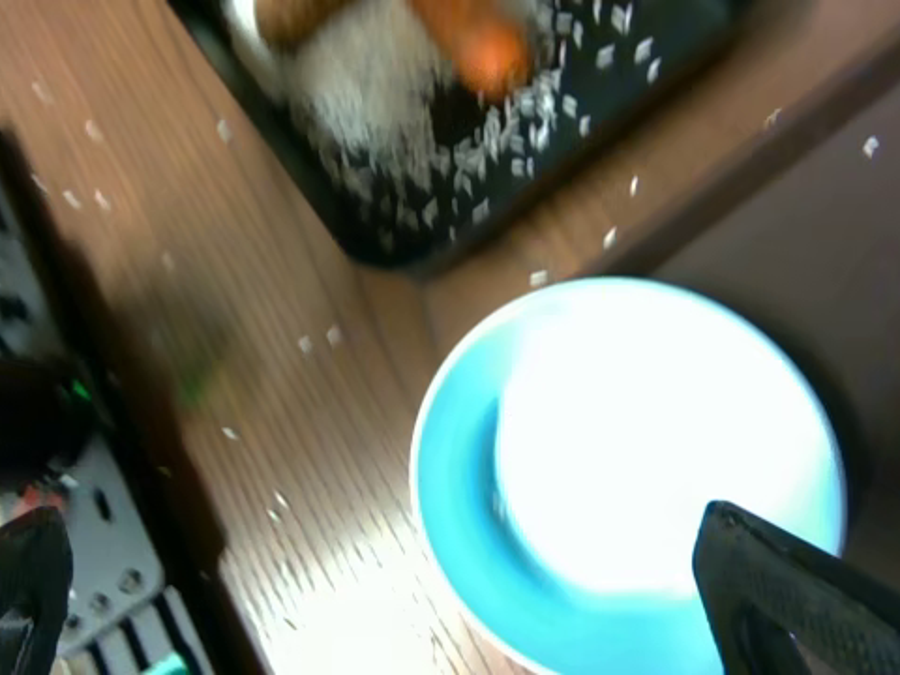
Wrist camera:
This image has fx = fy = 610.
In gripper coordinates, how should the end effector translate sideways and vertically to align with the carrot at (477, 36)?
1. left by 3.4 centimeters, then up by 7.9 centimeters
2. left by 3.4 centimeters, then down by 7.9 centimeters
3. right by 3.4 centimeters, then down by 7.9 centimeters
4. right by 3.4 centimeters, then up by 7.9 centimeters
4.
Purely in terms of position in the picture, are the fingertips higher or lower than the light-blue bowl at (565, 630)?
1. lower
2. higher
2.
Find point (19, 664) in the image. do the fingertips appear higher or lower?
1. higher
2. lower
1.
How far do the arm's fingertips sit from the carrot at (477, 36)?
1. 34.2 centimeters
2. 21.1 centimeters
2.
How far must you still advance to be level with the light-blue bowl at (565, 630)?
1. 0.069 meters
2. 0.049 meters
1.
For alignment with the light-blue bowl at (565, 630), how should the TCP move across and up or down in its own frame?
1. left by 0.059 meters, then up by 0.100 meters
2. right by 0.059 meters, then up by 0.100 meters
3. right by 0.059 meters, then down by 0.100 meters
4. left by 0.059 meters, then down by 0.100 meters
3.
